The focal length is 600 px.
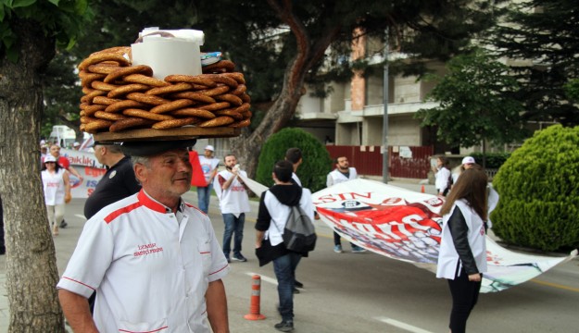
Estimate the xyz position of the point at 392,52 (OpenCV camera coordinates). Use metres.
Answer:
(3.31, -3.68, 19.22)

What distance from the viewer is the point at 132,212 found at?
264 centimetres

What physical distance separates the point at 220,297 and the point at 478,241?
2838mm

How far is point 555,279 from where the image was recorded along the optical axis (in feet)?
28.5

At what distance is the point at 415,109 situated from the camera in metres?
35.8

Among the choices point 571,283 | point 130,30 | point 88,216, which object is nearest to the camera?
point 88,216

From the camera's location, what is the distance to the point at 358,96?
40.9 m

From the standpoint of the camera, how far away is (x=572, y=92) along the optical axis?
1285cm

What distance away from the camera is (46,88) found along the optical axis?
89.5 ft

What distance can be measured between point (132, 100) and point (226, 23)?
16.1 meters

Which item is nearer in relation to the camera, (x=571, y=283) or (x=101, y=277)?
(x=101, y=277)

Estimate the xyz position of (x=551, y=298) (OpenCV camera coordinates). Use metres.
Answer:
(3.35, 1.69, 7.62)

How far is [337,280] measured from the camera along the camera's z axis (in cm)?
838

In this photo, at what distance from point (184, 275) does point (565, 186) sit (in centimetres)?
849

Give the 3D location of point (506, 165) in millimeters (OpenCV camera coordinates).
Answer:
(3796, -24, 10453)

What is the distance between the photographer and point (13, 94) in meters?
4.47

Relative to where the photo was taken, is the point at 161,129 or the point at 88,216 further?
the point at 88,216

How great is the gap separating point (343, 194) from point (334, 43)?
38.1ft

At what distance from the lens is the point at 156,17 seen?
657 inches

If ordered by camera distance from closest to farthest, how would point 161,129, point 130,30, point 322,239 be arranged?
point 161,129, point 322,239, point 130,30

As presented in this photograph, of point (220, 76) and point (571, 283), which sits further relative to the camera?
point (571, 283)

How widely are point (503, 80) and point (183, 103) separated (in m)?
17.0

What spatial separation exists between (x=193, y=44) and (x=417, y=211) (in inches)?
226
